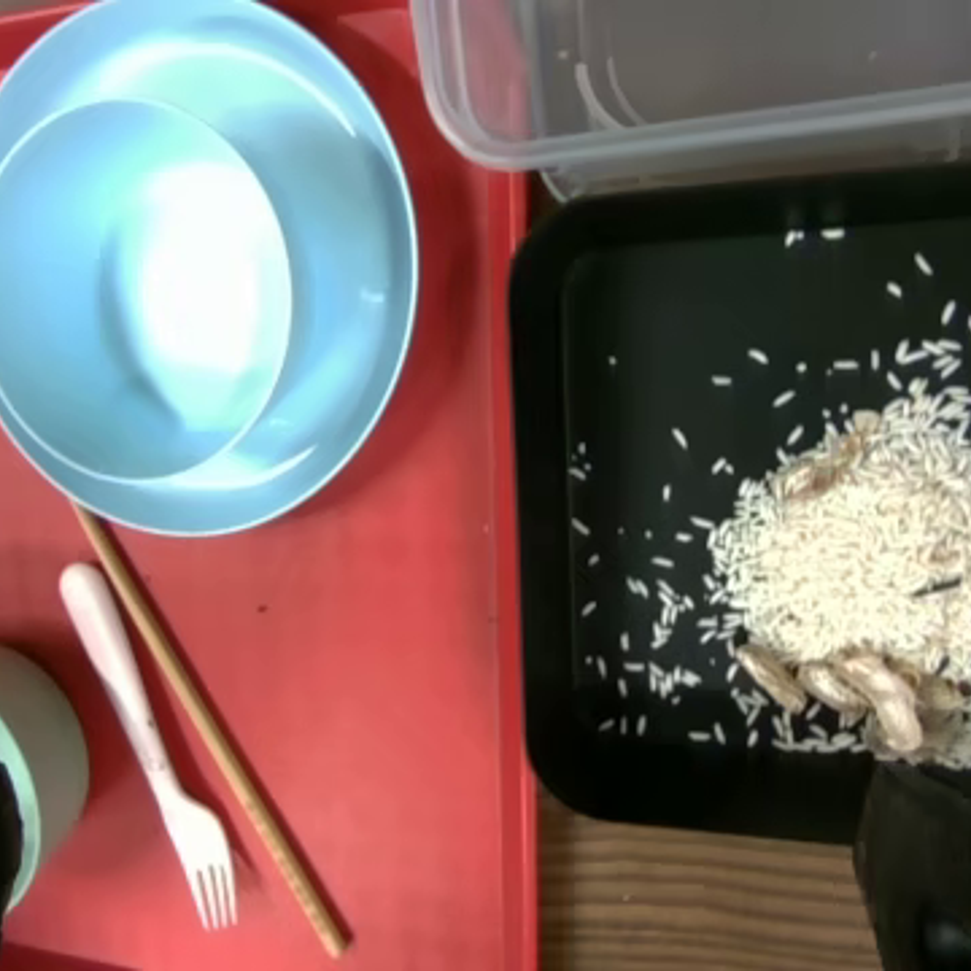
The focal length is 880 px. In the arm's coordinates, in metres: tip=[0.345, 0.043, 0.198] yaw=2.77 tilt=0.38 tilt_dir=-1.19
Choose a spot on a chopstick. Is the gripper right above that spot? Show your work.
Chopstick: pixel (125, 581)
Spot straight below the gripper: (603, 495)
Gap right in the picture ~ -0.186 m
Gap up in the picture ~ -0.043 m
Picture right, in the arm's axes = (cos(yaw), sin(yaw)) = (cos(2.77), sin(2.77)) = (-0.932, 0.363)
Picture up, in the arm's axes = (-sin(yaw), cos(yaw)) = (-0.363, -0.932)
Move = gap right * picture right + gap up * picture up = -0.186 * (-0.932, 0.363) + (-0.043) * (-0.363, -0.932) = (0.189, -0.027) m
Goal = tip + move = (0.345, 0.043) + (0.189, -0.027) = (0.534, 0.016) m
Distance to move = sqrt(0.189**2 + (-0.027)**2) = 0.191 m
Lined up (within 0.02 m)? 0.191 >= 0.02, so no
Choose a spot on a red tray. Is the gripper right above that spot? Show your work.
Red tray: pixel (341, 610)
Spot straight below the gripper: (603, 495)
Gap right in the picture ~ -0.095 m
Gap up in the picture ~ -0.049 m
Picture right, in the arm's axes = (cos(yaw), sin(yaw)) = (cos(2.77), sin(2.77)) = (-0.932, 0.363)
Picture up, in the arm's axes = (-sin(yaw), cos(yaw)) = (-0.363, -0.932)
Move = gap right * picture right + gap up * picture up = -0.095 * (-0.932, 0.363) + (-0.049) * (-0.363, -0.932) = (0.106, 0.011) m
Goal = tip + move = (0.345, 0.043) + (0.106, 0.011) = (0.451, 0.054) m
Distance to move = sqrt(0.106**2 + 0.011**2) = 0.107 m
Lined up (within 0.02 m)? 0.107 >= 0.02, so no
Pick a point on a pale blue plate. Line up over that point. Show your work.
Pale blue plate: pixel (214, 57)
Spot straight below the gripper: (603, 495)
Gap right in the picture ~ -0.131 m
Gap up in the picture ~ 0.144 m
Picture right, in the arm's axes = (cos(yaw), sin(yaw)) = (cos(2.77), sin(2.77)) = (-0.932, 0.363)
Picture up, in the arm's axes = (-sin(yaw), cos(yaw)) = (-0.363, -0.932)
Move = gap right * picture right + gap up * picture up = -0.131 * (-0.932, 0.363) + 0.144 * (-0.363, -0.932) = (0.070, -0.182) m
Goal = tip + move = (0.345, 0.043) + (0.070, -0.182) = (0.415, -0.139) m
Distance to move = sqrt(0.070**2 + (-0.182)**2) = 0.195 m
Lined up already (within 0.02 m)? 0.195 >= 0.02, so no
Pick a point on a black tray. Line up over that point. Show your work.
Black tray: pixel (664, 284)
Spot straight below the gripper: (603, 495)
Gap right in the picture ~ 0.018 m
Gap up in the picture ~ 0.068 m
Picture right, in the arm's axes = (cos(yaw), sin(yaw)) = (cos(2.77), sin(2.77)) = (-0.932, 0.363)
Picture up, in the arm's axes = (-sin(yaw), cos(yaw)) = (-0.363, -0.932)
Move = gap right * picture right + gap up * picture up = 0.018 * (-0.932, 0.363) + 0.068 * (-0.363, -0.932) = (-0.041, -0.057) m
Goal = tip + move = (0.345, 0.043) + (-0.041, -0.057) = (0.304, -0.014) m
Distance to move = sqrt((-0.041)**2 + (-0.057)**2) = 0.070 m
Lined up already (within 0.02 m)? 0.070 >= 0.02, so no
